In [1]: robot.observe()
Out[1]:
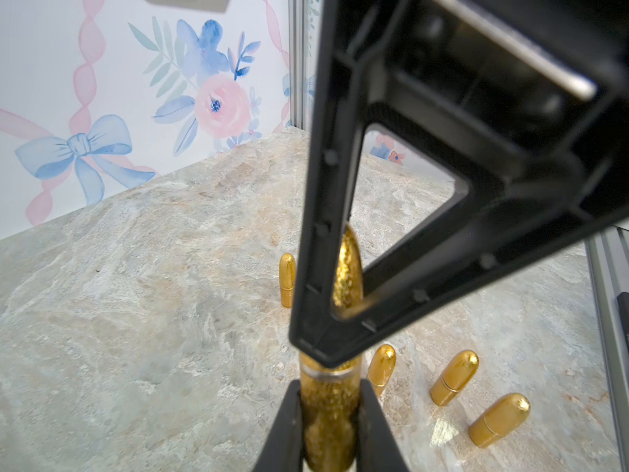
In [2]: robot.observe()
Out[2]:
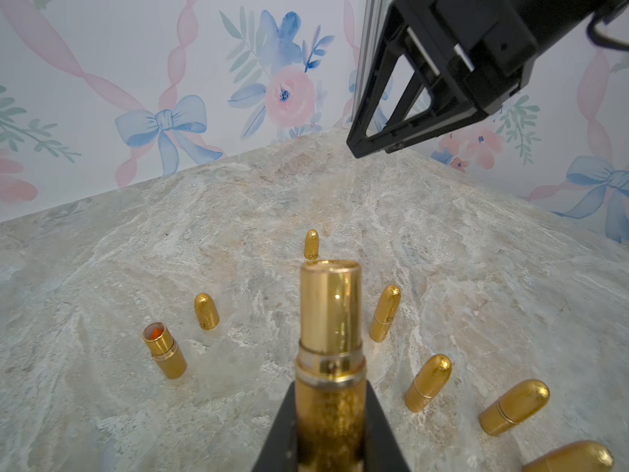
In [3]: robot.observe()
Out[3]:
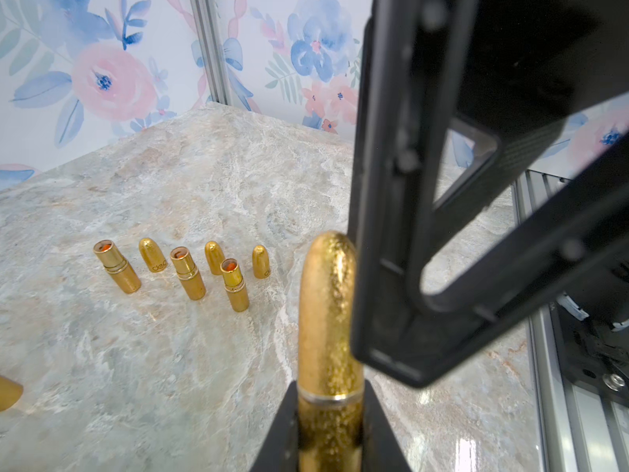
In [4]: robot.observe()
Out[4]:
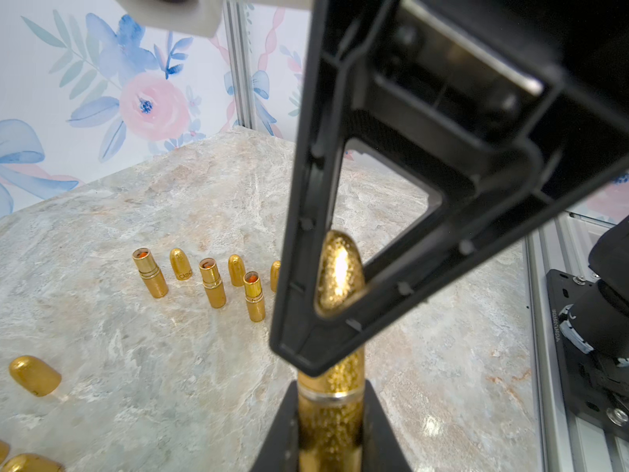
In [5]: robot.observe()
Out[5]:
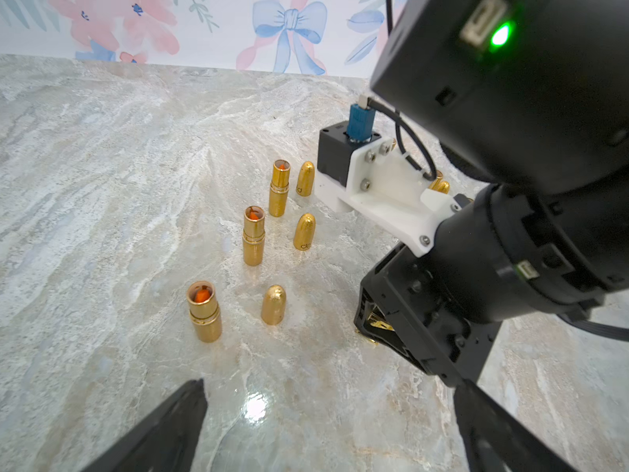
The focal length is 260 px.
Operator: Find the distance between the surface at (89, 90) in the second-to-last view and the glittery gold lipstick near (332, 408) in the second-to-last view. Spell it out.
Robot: sixty-three centimetres
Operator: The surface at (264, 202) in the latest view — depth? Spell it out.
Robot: thirty-one centimetres
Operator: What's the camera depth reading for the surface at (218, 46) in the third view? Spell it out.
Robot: sixty-five centimetres
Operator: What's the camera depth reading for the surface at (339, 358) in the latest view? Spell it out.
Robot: twenty-two centimetres
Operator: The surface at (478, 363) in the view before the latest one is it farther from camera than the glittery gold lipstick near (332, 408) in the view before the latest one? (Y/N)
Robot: Y
